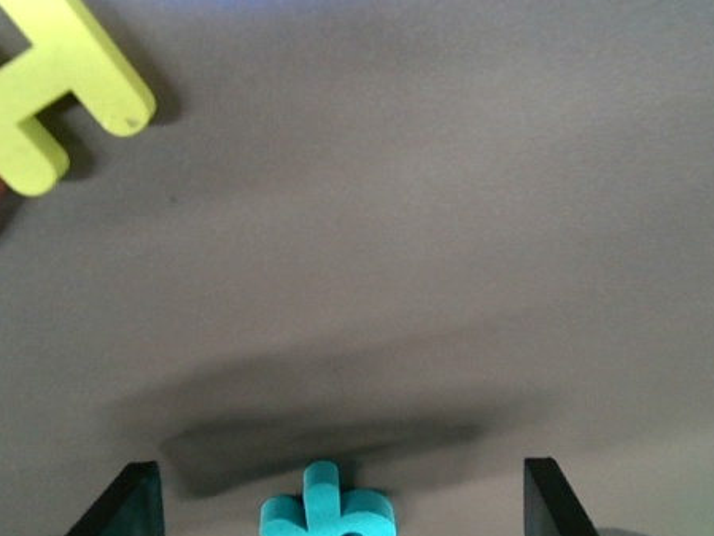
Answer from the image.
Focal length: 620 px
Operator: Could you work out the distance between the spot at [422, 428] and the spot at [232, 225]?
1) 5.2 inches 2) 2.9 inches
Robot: 2) 2.9 inches
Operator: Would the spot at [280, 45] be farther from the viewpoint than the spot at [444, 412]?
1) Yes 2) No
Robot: 2) No
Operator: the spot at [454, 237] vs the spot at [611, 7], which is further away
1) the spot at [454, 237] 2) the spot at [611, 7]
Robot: 1) the spot at [454, 237]
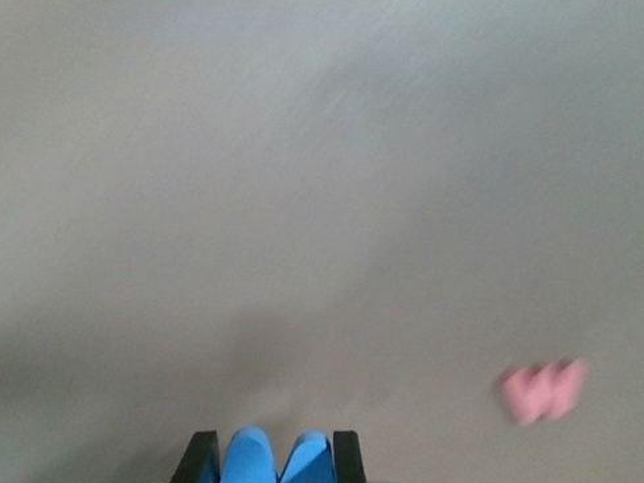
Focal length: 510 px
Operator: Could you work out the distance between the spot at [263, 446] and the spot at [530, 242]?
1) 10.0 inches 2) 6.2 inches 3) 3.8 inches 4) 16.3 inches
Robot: 2) 6.2 inches
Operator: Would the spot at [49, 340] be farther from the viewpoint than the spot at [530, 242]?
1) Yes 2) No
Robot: 2) No
